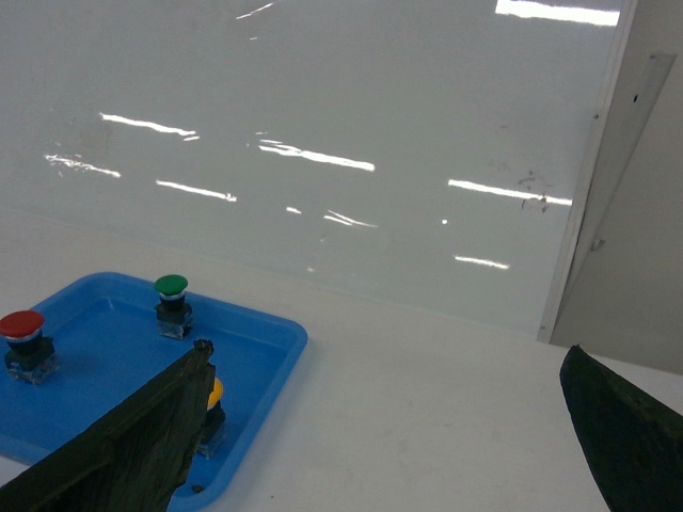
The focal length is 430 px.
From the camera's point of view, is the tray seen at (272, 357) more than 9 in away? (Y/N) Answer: Y
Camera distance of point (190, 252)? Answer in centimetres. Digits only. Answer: 73
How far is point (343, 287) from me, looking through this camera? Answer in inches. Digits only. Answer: 27
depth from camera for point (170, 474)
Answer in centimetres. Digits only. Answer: 8
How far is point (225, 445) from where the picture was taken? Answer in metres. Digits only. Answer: 0.42
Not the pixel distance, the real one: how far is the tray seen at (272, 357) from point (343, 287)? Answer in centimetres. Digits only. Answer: 20
